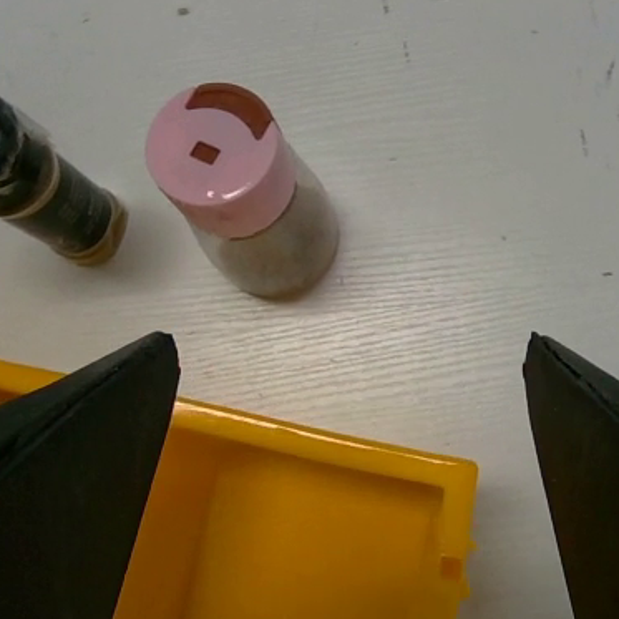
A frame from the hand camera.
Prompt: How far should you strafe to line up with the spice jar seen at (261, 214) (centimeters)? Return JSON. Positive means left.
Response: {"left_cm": 3.6}

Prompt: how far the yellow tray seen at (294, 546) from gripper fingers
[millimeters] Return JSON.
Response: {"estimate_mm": 174}

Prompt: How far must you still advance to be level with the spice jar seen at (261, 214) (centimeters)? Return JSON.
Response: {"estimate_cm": 8.4}

